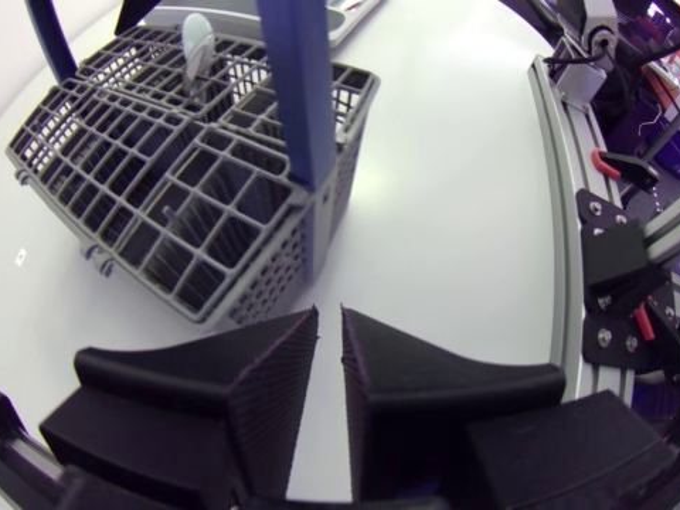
For this image, determine the depth of point (401, 155). 28.2 cm
Depth-wise, which is further back, point (174, 459) or point (503, 319)? point (503, 319)
Which one is closer up, point (544, 241) or point (500, 326)? point (500, 326)
Camera distance of point (541, 16)? 64.9 cm
